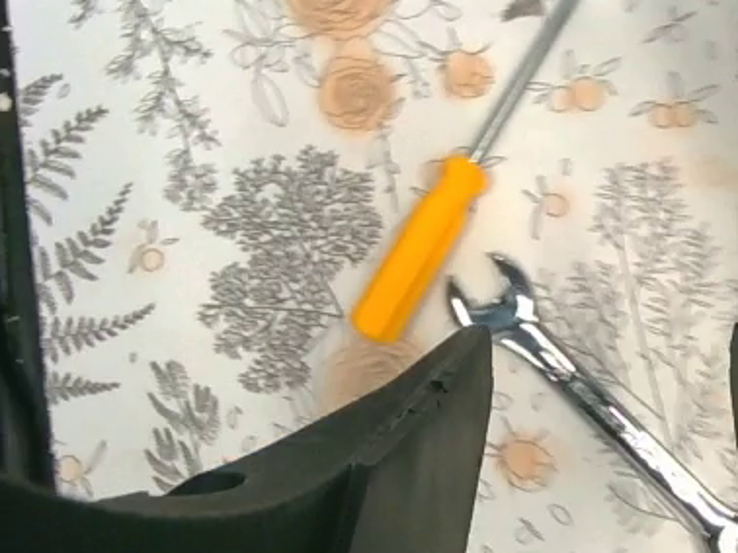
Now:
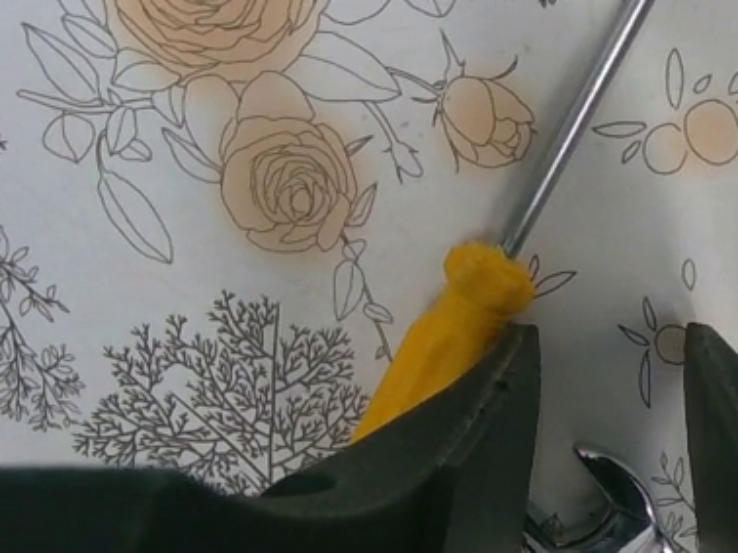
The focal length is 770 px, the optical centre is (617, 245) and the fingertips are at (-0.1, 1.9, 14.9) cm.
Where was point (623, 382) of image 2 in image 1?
[523, 222]
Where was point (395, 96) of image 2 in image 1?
[421, 56]
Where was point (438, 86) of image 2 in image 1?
[444, 53]
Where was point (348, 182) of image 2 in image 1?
[388, 96]
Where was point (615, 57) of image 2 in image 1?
[539, 51]
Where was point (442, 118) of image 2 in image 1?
[444, 69]
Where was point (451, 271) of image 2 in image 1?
[447, 172]
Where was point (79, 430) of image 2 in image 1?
[207, 214]
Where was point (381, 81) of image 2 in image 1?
[416, 47]
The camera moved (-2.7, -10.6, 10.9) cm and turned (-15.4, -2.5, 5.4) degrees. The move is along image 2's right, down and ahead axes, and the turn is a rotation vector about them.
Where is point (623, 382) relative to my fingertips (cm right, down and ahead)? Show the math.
Same point in image 1: (523, 222)
Lens distortion: small
With the camera's turn undone = (523, 222) rotated by (15.4, 2.5, -5.4) degrees = (542, 17)
Shift in y = 17 - 382 = -365 px
Pixels from centre = 17 - 245 = -228 px
Depth = (focal length * move down - pixels from centre * move ahead) / shift = (770 * (-10.6) - (-228) * 10.9) / (-365) = (-8162 - (-2485.2)) / (-365) = -5676.8 / (-365) = 15.6 cm
Right of the camera = (x - centre x) * depth / focal length = (623 - 617) * 15.6 / 770 = 0.1 cm
Down from the camera = (y - centre y) * depth / focal length = (382 - 245) * 15.6 / 770 = 2.8 cm
Offset = (right, down, depth) - fingertips = (0.1, 2.8, 15.6) - (-0.1, 1.9, 14.9) = (0.2, 0.9, 0.7) cm
Is that point where the fingertips would close? yes
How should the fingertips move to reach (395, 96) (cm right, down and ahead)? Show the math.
Same point in image 1: (421, 56)
Lens distortion: small
With the camera's turn undone = (421, 56) rotated by (15.4, 2.5, -5.4) degrees = (409, -160)
Shift in y = -160 - 96 = -256 px
Pixels from centre = -160 - 245 = -405 px
Depth = (focal length * move down - pixels from centre * move ahead) / shift = (770 * (-10.6) - (-405) * 10.9) / (-256) = (-8162 - (-4414.5)) / (-256) = -3747.5 / (-256) = 14.6 cm
Right of the camera = (x - centre x) * depth / focal length = (395 - 617) * 14.6 / 770 = -4.2 cm
Down from the camera = (y - centre y) * depth / focal length = (96 - 245) * 14.6 / 770 = -2.8 cm
Offset = (right, down, depth) - fingertips = (-4.2, -2.8, 14.6) - (-0.1, 1.9, 14.9) = (-4.1, -4.7, -0.3) cm
Is that point where the fingertips would close? no
